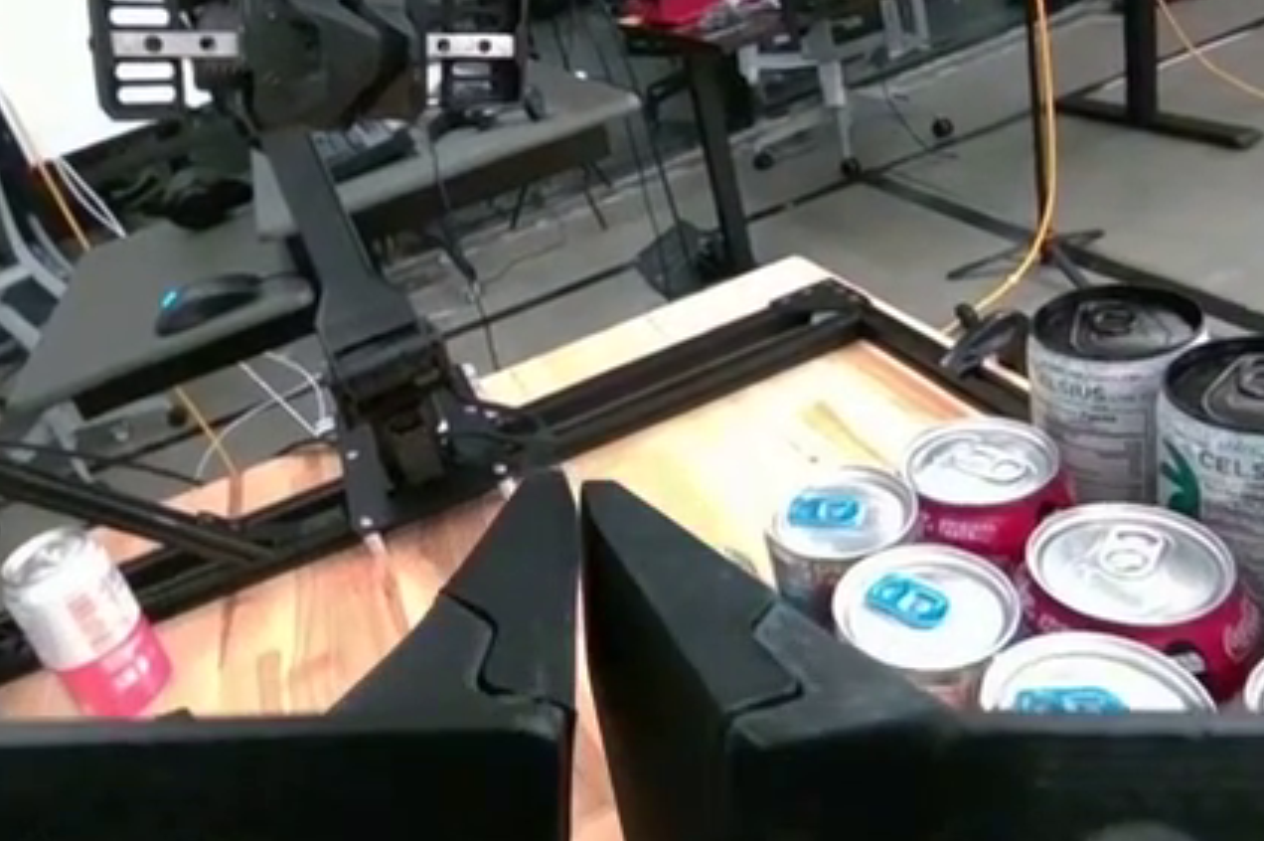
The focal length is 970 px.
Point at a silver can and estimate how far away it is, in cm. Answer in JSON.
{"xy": [925, 609], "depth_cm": 28.6}
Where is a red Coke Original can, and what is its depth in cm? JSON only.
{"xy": [1131, 574], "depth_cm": 28.8}
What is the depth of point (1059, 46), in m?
3.88
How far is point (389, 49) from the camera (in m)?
0.34
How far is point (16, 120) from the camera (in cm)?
296.9
